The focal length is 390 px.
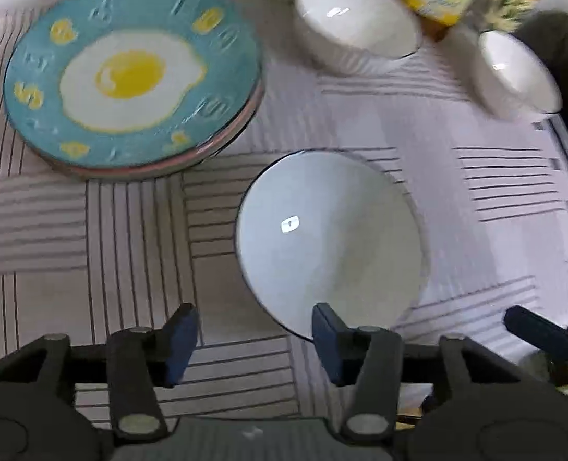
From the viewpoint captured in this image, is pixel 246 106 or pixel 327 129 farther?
pixel 327 129

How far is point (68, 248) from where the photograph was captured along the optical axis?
0.224m

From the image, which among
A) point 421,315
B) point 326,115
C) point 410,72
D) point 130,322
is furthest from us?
point 410,72

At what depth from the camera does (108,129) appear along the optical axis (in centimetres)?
23.6

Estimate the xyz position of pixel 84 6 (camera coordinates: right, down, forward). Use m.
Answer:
(-0.163, -0.189, 0.254)

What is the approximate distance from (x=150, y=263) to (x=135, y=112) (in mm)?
104

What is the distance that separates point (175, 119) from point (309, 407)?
0.206 metres

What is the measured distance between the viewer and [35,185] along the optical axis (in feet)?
0.760

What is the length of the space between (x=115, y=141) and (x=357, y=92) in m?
0.208

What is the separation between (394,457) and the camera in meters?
0.054

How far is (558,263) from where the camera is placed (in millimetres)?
324

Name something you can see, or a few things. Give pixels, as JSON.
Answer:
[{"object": "large bowl", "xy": [329, 237]}]

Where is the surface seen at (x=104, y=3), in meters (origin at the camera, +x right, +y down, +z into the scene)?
(-0.148, -0.192, 0.261)

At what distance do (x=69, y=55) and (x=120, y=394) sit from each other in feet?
0.936

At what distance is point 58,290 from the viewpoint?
8.42 inches

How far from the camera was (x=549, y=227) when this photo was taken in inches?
13.23

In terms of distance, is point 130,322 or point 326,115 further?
point 326,115

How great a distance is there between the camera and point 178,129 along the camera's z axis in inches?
9.30
